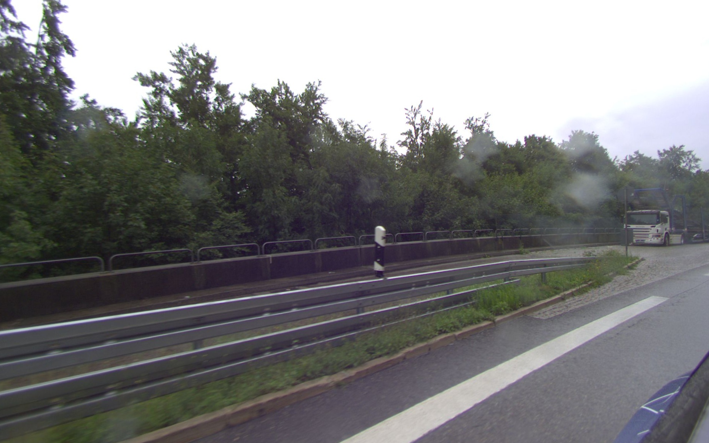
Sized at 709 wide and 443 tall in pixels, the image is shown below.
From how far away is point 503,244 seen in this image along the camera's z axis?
20.9 meters

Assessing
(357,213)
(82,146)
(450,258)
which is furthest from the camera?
(357,213)

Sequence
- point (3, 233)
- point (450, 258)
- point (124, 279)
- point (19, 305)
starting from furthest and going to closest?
point (450, 258) > point (3, 233) > point (124, 279) > point (19, 305)

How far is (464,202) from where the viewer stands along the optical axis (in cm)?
2398

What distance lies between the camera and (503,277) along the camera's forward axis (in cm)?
709

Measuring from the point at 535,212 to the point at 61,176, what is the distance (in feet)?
92.4

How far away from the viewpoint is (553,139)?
55.3 m

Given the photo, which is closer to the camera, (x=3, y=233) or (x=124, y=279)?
(x=124, y=279)

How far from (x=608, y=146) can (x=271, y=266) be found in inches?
2367

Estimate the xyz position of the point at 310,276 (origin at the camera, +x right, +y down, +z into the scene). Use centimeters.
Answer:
(-141, 171, 1219)

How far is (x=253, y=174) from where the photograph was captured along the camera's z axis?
2029cm

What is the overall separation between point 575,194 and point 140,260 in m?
40.2

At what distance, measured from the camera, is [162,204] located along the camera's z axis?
45.9 feet

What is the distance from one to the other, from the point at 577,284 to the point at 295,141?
19915mm

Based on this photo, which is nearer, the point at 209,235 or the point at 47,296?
the point at 47,296

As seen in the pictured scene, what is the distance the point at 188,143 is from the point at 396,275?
12295 mm

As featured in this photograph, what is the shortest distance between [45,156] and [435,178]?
2131cm

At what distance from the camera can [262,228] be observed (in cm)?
1825

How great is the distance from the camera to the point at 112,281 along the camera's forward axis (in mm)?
8839

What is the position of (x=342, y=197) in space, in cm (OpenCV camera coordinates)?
(-66, -119, 1962)

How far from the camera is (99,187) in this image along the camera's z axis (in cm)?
1275

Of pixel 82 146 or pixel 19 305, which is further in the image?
pixel 82 146

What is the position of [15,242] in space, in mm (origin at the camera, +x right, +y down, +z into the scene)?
(-9413, 566, 10367)
